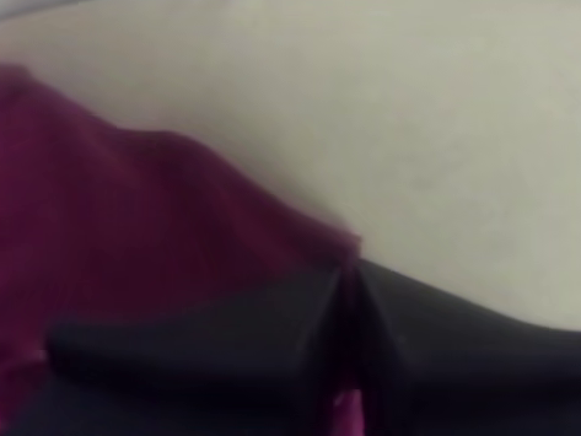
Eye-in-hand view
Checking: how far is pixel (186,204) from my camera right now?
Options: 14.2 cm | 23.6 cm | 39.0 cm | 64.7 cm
14.2 cm
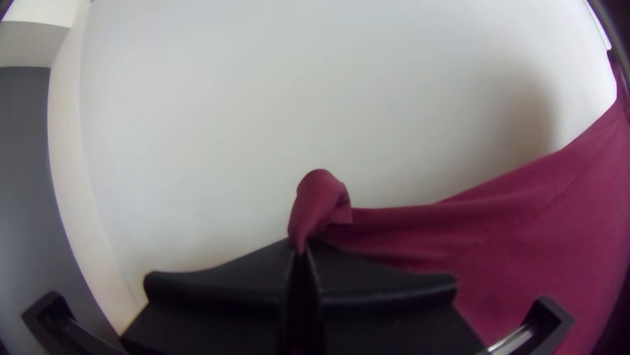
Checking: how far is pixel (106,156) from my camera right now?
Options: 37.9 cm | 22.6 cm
37.9 cm
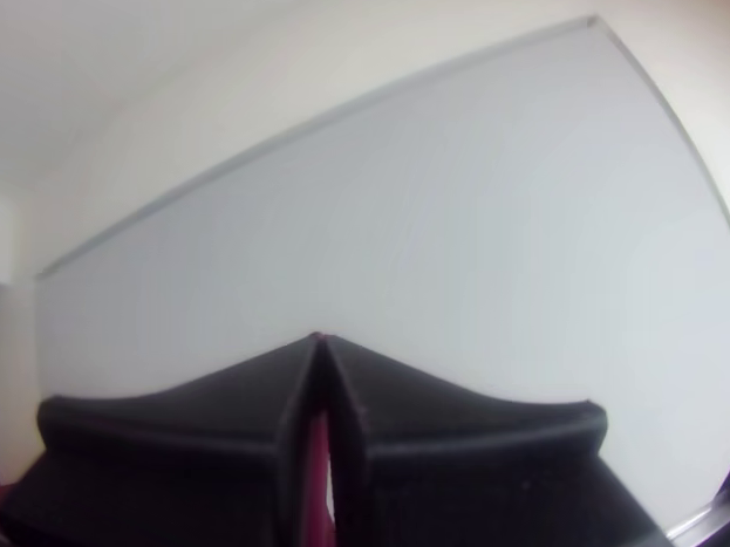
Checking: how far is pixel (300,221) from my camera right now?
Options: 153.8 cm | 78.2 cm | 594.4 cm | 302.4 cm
78.2 cm
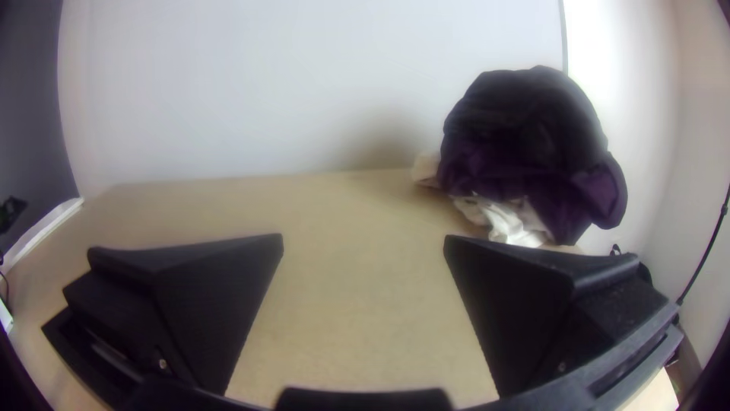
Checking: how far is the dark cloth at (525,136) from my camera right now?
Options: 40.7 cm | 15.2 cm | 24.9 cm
24.9 cm
